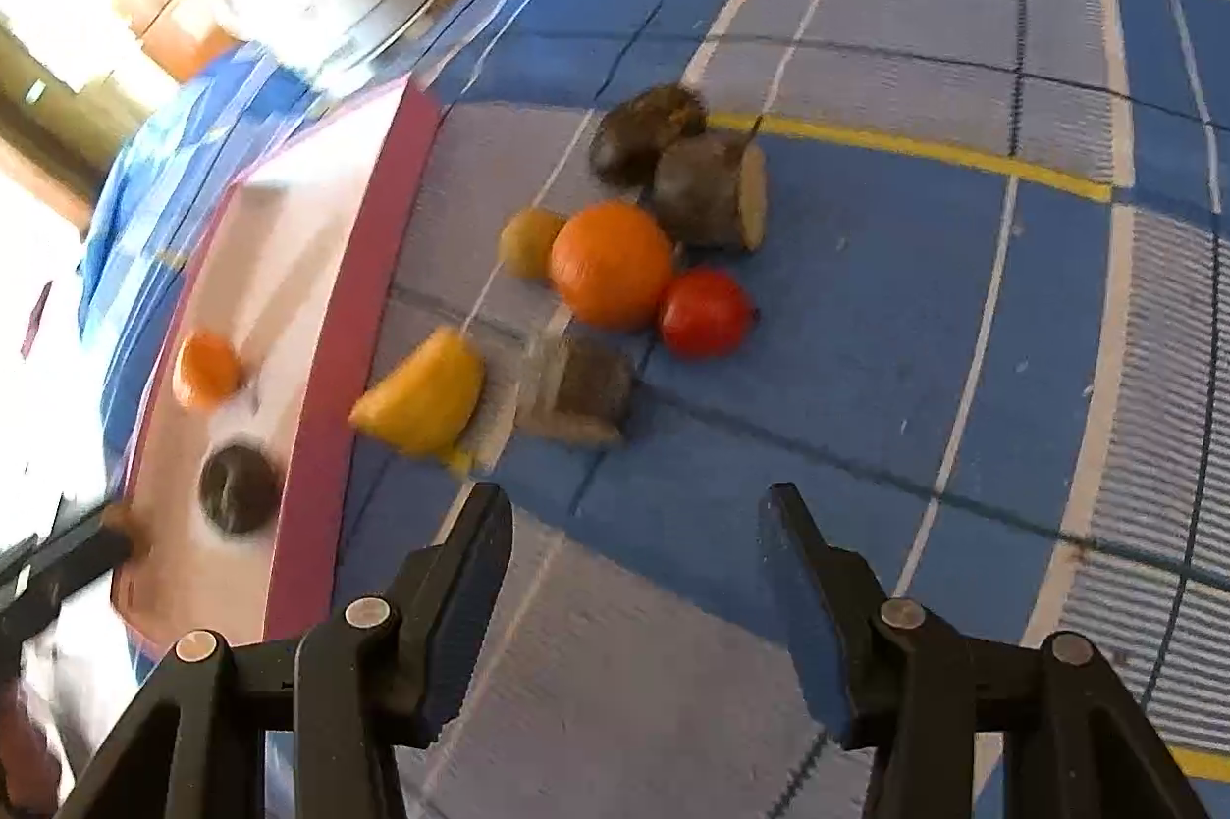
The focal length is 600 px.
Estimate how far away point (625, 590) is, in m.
0.161
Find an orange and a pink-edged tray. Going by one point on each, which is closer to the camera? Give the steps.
Orange: at (610, 263), depth ≈ 17.7 cm
Pink-edged tray: at (289, 272), depth ≈ 30.6 cm
Compare the depths: 17.7 < 30.6
Closer: orange
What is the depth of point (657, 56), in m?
0.257
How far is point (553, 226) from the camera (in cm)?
21.0
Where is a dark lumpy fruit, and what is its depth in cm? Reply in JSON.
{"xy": [240, 484], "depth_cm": 21.1}
